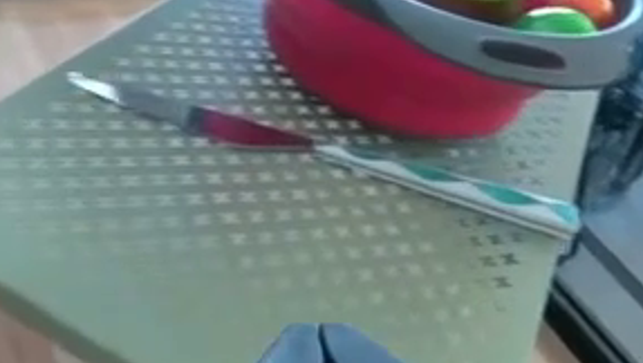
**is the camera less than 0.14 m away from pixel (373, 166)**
no

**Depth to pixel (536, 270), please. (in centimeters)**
30.5 cm

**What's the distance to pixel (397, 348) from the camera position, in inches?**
10.0 in

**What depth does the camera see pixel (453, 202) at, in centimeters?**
32.1 cm

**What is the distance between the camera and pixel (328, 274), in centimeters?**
27.1 cm

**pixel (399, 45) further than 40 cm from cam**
no

